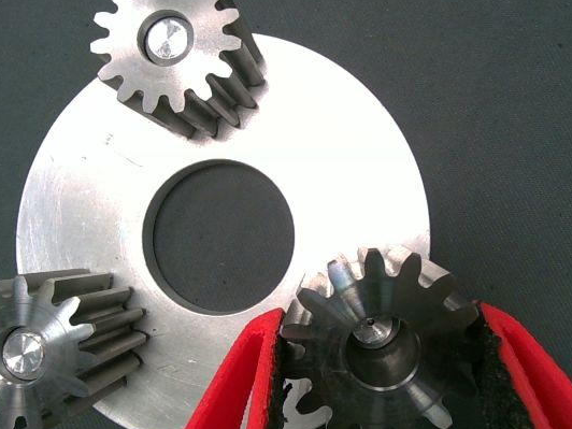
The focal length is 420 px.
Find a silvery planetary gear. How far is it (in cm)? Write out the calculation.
Pixel: (376, 329)
Opposite edges: (290, 358), (473, 339)
Size in the image = √((473 − 290)² + (358 − 339)²) = 184 px
Actual size ≈ 3.8 cm
Distance = focal length × actual size / size in the image = 420 × 3.8 / 184 = 8.7 cm
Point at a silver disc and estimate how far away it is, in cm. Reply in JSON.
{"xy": [319, 136], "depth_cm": 13.4}
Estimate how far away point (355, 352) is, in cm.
9.1
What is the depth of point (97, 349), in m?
0.109
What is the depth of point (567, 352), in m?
0.133
